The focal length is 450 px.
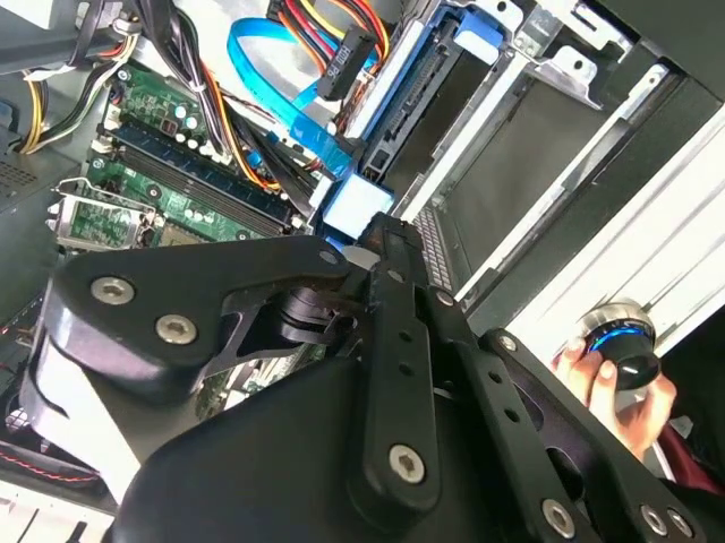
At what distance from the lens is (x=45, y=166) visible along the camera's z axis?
1.073ft

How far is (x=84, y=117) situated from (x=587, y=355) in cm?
45.7

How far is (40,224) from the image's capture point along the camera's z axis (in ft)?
1.078

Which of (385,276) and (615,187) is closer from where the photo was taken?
(385,276)

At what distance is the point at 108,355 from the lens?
6.4 cm

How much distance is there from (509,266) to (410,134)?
71 mm

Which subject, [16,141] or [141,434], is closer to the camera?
[141,434]

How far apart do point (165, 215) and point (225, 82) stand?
0.380 ft

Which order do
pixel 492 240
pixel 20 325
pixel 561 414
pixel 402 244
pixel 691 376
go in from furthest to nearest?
pixel 691 376 > pixel 20 325 > pixel 492 240 > pixel 402 244 > pixel 561 414

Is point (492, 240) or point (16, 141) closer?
point (492, 240)

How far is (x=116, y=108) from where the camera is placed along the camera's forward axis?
316 mm

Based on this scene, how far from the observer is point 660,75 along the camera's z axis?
157 mm

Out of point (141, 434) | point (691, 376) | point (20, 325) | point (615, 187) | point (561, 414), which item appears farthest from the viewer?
point (691, 376)

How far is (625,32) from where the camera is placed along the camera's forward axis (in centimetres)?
14.9

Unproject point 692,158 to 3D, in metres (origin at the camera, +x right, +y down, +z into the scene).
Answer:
(0.258, -0.086, 0.345)

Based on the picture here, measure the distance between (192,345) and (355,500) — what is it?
0.108 ft

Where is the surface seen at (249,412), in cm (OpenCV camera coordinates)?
(-1.7, 2.2, 6.8)

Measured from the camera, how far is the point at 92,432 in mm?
65

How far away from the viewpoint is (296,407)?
0.235 feet

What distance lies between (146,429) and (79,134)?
35.1 cm

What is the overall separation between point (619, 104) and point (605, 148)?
0.054 ft

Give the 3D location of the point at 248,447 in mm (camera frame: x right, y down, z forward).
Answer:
(-15, 25, 62)

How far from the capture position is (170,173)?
1.070ft
